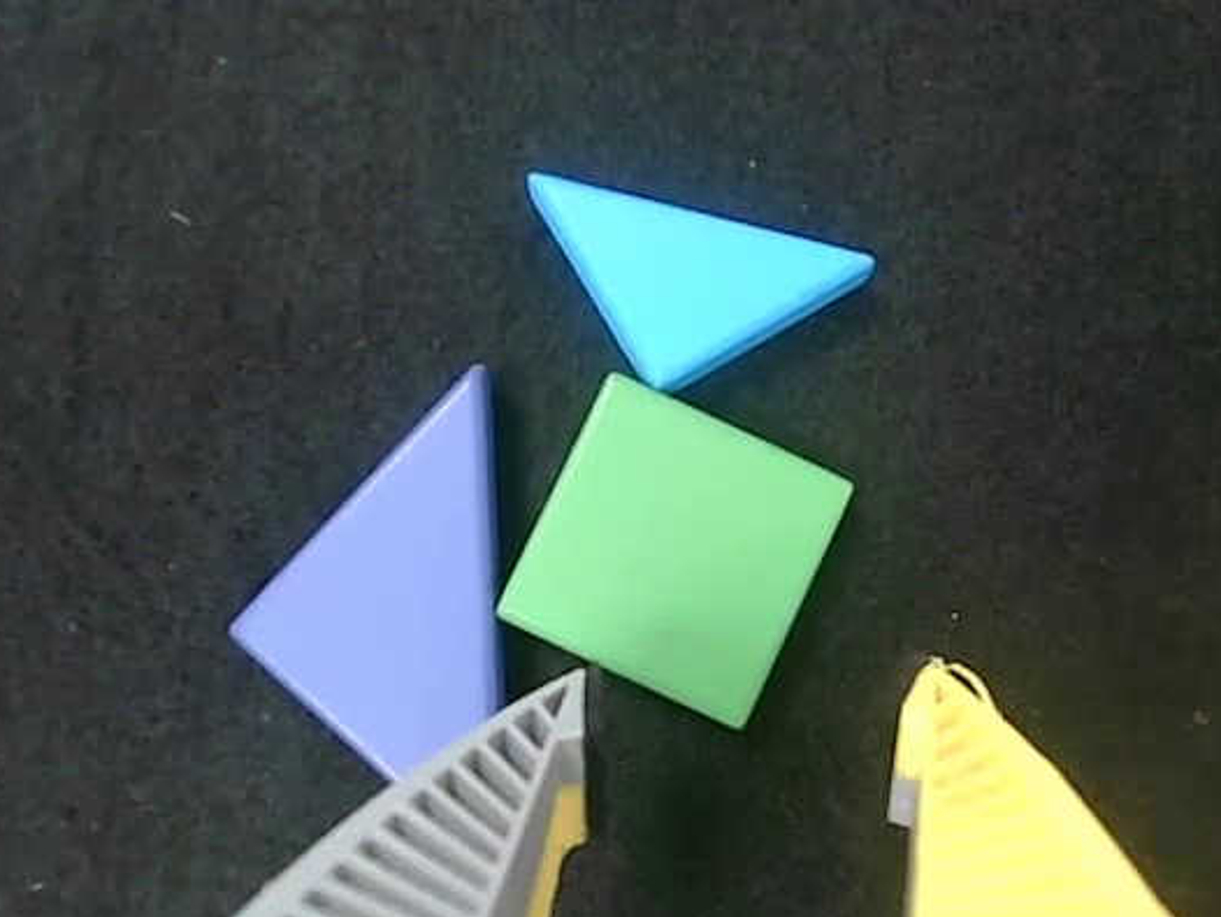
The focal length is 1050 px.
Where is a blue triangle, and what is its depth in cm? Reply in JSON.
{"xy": [699, 275], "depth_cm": 13.6}
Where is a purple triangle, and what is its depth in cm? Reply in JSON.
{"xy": [381, 593], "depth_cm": 13.2}
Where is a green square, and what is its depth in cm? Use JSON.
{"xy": [674, 549], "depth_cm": 13.2}
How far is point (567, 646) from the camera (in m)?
0.13
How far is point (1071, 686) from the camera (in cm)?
14.0
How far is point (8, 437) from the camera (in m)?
0.14
